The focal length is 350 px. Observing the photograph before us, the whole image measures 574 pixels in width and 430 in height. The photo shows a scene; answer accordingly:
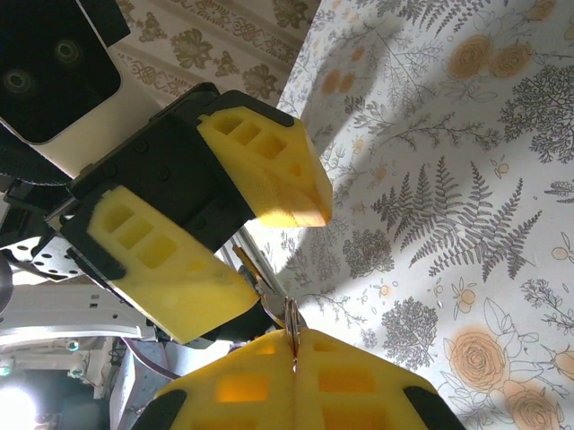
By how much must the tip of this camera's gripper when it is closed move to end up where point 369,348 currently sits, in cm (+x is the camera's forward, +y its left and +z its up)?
(23.3, -7.4, -8.9)

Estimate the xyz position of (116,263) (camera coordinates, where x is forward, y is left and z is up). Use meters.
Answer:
(0.107, 0.053, -0.015)

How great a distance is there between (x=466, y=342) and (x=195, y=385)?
0.246 meters

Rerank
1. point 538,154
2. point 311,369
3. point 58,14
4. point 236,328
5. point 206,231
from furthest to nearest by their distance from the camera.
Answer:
point 236,328 → point 538,154 → point 206,231 → point 58,14 → point 311,369

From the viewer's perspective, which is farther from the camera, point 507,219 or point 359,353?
point 507,219

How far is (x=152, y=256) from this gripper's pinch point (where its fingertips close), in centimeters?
5.1

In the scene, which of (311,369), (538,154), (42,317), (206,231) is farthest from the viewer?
(42,317)

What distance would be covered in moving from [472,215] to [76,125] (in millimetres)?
267

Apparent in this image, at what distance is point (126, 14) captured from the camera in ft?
1.822

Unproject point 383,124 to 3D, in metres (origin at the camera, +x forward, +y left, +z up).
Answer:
(0.384, -0.103, 0.100)

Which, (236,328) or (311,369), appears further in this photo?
(236,328)

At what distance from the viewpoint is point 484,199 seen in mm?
268

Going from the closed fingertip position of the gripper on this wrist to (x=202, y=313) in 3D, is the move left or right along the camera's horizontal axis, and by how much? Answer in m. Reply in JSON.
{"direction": "left", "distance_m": 0.028}

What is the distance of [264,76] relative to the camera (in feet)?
2.230

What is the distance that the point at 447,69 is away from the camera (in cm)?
32.8

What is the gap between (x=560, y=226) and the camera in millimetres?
221

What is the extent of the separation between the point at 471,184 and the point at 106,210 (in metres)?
0.265

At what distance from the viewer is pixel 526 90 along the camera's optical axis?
0.851ft

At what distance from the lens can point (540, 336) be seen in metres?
0.217

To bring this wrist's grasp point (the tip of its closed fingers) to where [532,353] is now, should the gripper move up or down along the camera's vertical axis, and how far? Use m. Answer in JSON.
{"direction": "down", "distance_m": 0.052}

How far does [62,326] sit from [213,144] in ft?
1.148

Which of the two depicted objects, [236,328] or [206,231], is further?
[236,328]

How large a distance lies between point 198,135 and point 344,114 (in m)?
0.336

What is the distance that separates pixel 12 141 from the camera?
171 mm

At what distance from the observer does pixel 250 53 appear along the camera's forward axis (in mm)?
652

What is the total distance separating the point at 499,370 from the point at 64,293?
423 mm

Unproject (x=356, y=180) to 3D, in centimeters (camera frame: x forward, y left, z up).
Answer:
(40.0, -7.6, 3.9)
